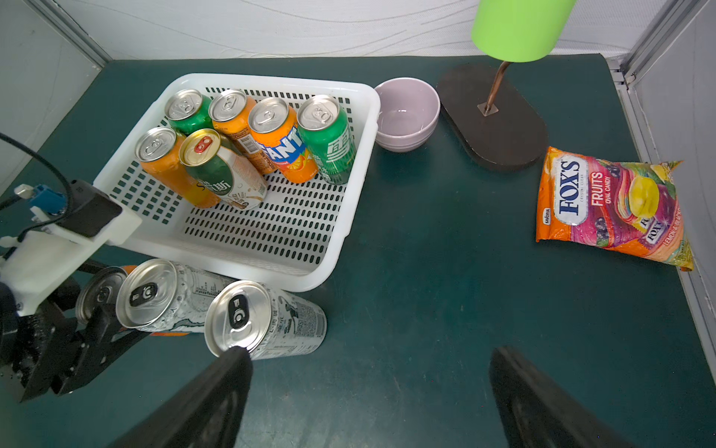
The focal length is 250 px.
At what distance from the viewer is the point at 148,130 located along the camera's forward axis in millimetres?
371

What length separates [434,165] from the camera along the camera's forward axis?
40.8cm

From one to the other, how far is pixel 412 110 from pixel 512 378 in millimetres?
409

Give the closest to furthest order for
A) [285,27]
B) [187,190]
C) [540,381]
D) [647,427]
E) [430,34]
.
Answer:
[540,381] < [647,427] < [187,190] < [430,34] < [285,27]

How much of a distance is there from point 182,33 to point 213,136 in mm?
461

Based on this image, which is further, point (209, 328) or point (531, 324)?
point (531, 324)

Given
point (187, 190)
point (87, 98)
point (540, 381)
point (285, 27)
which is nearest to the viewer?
point (540, 381)

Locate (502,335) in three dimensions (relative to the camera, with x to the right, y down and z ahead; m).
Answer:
(0.163, 0.129, 0.297)

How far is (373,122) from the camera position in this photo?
317 mm

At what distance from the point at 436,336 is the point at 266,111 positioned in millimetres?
343

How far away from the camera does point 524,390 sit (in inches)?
2.99

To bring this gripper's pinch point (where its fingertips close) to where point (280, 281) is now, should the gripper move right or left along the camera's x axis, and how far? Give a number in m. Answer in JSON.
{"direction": "left", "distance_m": 0.083}

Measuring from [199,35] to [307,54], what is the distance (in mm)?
261

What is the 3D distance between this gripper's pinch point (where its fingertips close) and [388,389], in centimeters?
23.6

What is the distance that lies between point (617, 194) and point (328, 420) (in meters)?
0.43

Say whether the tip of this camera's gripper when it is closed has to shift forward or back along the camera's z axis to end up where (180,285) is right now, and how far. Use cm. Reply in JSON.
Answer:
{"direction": "forward", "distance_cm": 12.2}

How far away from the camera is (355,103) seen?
35.5cm

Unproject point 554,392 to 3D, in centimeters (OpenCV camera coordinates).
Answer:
(5.3, 4.5, 7.0)

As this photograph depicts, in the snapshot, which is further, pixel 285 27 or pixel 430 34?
pixel 285 27

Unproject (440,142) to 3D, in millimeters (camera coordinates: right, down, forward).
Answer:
(129, -122, 427)

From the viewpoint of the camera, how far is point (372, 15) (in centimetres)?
48.6

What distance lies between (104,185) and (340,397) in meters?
0.40

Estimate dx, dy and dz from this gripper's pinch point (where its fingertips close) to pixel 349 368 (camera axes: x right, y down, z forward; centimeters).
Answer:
(-1.9, 11.7, 20.8)

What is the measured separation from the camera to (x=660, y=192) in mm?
305

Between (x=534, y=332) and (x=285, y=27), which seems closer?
(x=534, y=332)

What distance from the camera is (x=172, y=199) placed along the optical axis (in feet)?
1.32

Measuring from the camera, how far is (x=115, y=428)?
1.002 ft
